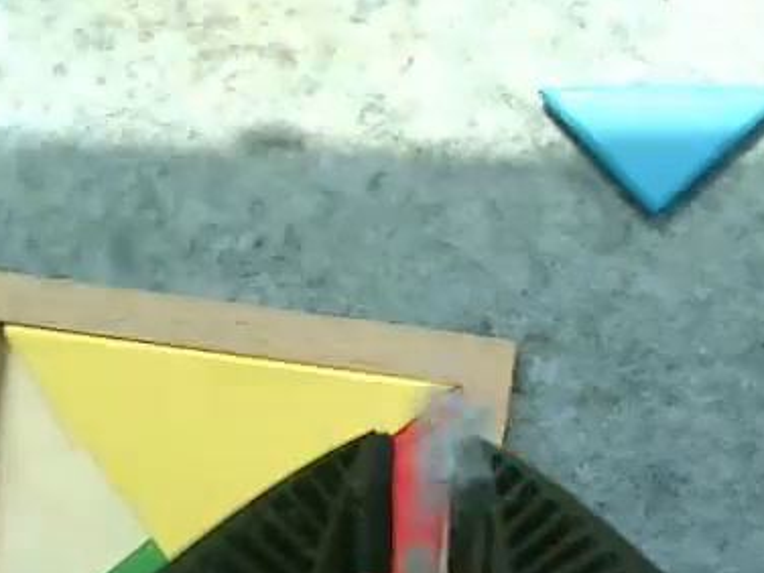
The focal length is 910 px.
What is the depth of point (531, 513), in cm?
11.2
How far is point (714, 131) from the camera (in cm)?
17.8
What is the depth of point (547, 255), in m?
0.190
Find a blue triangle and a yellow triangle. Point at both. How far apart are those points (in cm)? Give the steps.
Blue triangle: at (655, 137), depth ≈ 17.9 cm
Yellow triangle: at (194, 429), depth ≈ 18.9 cm
Gap across the image ≈ 11.0 cm
Depth gap = 18.9 − 17.9 = 1.0 cm
Total distance = √(gap across the image² + depth gap²) = √(11.0² + 1.0²) = 11.0 cm
